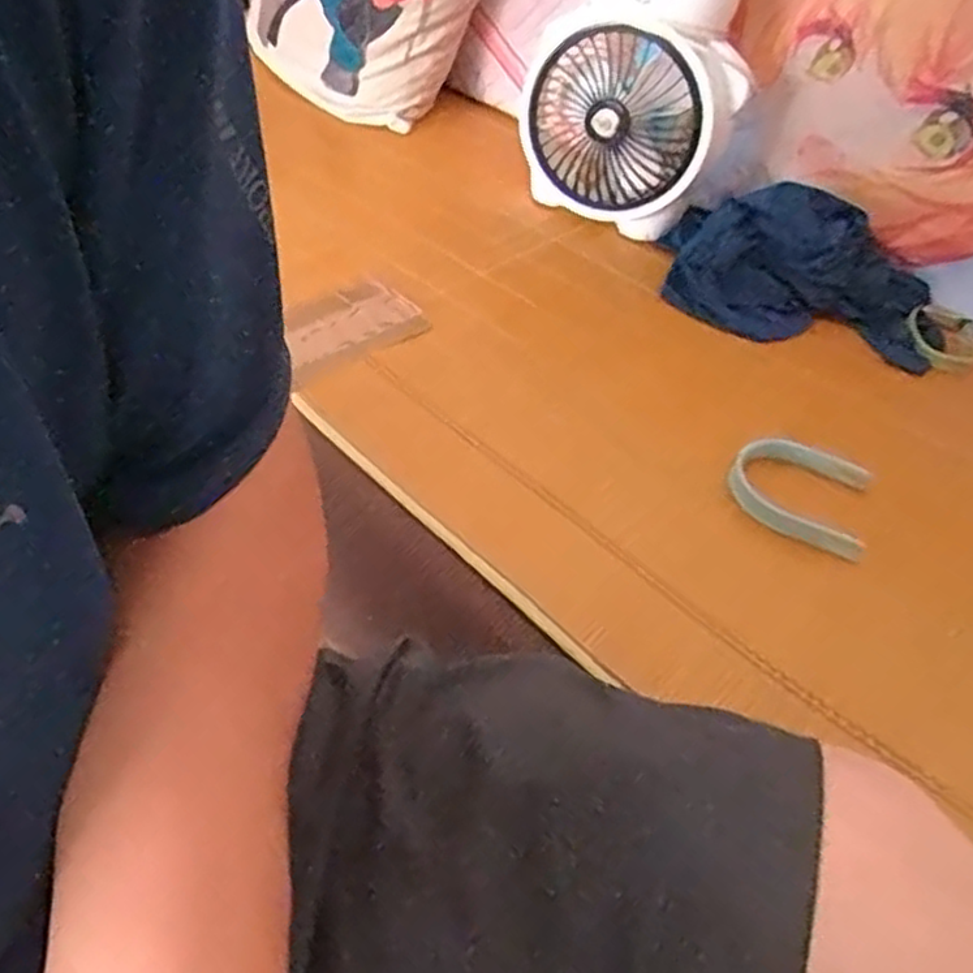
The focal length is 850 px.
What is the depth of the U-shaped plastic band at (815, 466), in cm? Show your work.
Edges: (729, 492), (861, 542)
Physical span ~ 10.4 cm
Apparent span = sqrt((861 - 729)**2 + (542 - 492)**2) = 141 px
Depth = focal length * physical span / apparent span = 850 * 10.4 / 141 = 62.7 cm
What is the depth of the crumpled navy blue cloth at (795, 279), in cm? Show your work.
Edges: (661, 240), (931, 297)
Physical span ~ 27.8 cm
Apparent span = sqrt((931 - 661)**2 + (297 - 240)**2) = 276 px
Depth = focal length * physical span / apparent span = 850 * 27.8 / 276 = 85.6 cm
